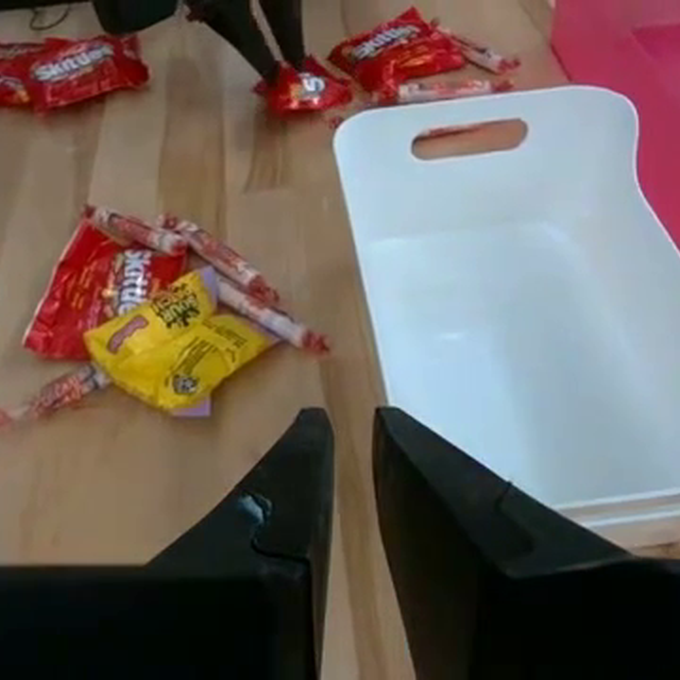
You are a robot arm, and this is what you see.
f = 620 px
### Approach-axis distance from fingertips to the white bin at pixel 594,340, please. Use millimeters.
About 176 mm, forward only.

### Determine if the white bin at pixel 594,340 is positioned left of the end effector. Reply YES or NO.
NO

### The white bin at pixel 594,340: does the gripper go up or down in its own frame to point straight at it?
Move down.

